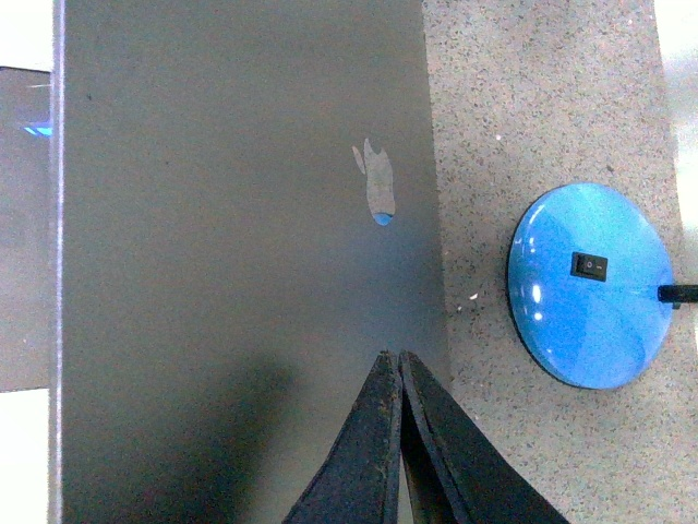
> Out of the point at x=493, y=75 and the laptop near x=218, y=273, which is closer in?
laptop near x=218, y=273
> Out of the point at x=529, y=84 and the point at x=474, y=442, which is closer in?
point at x=474, y=442
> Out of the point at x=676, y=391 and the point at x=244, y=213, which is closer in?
point at x=244, y=213
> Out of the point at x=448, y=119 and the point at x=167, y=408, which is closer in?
point at x=167, y=408
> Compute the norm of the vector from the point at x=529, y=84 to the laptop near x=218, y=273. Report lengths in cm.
29.1
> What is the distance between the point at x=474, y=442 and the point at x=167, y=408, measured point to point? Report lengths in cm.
5.4
